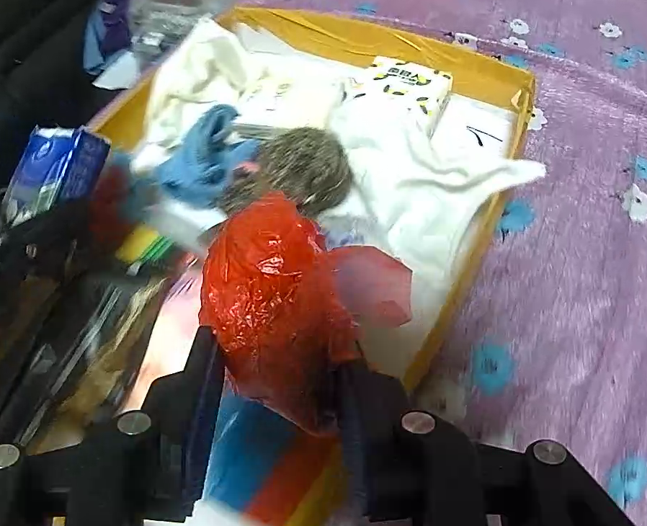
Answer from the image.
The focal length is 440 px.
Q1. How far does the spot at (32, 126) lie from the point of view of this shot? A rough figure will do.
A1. 81 centimetres

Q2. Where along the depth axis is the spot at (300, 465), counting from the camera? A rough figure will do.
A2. 15 centimetres

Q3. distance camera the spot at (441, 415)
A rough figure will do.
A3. 18 centimetres

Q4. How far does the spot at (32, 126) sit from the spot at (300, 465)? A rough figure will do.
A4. 99 centimetres

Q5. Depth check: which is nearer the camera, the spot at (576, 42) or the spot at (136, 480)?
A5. the spot at (136, 480)

